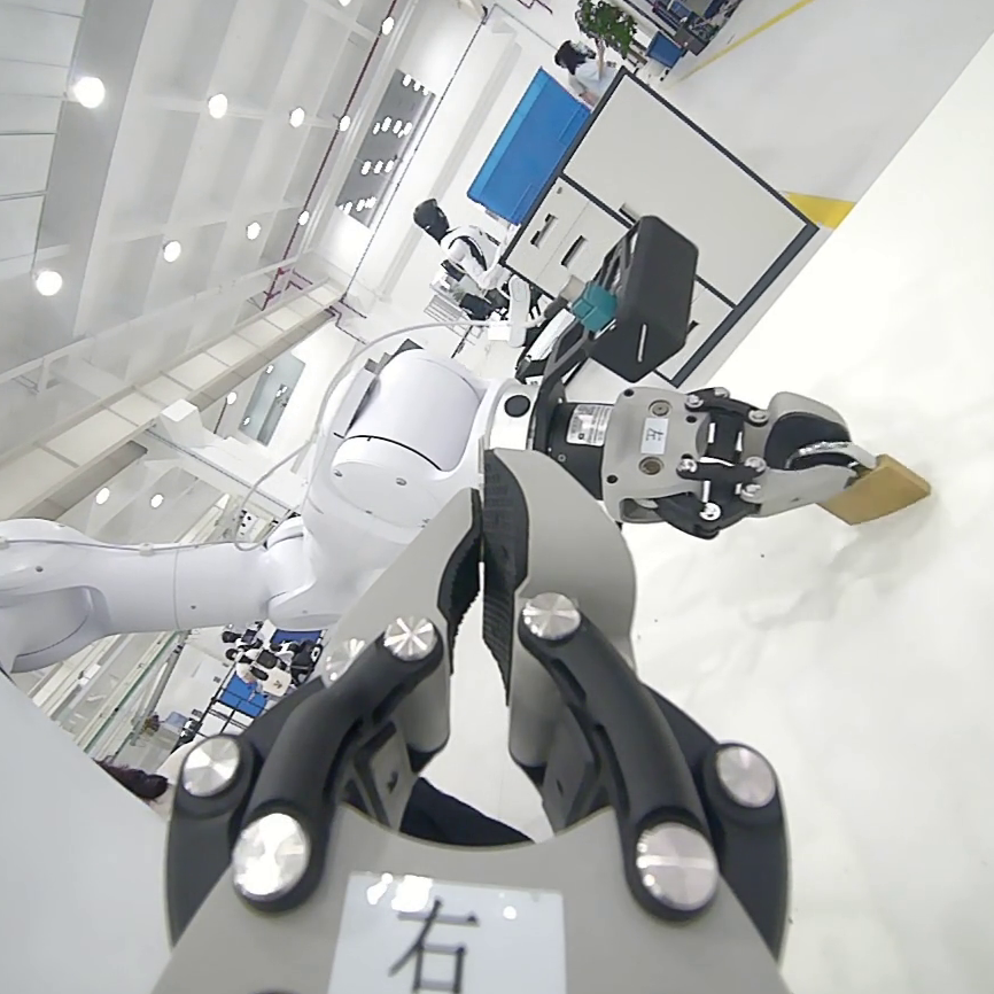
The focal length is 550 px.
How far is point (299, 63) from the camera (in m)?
4.29
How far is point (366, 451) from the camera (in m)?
0.32
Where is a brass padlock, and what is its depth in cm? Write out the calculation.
Location: (882, 487)
Edges: (848, 524), (911, 470)
Span in pixels = √((911 - 848)² + (524 - 470)²) = 83 px
Actual span ≈ 4.0 cm
Distance from the camera = focal length · actual span / span in pixels = 550 · 4.0 / 83 = 26.5 cm
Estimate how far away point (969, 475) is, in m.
0.24
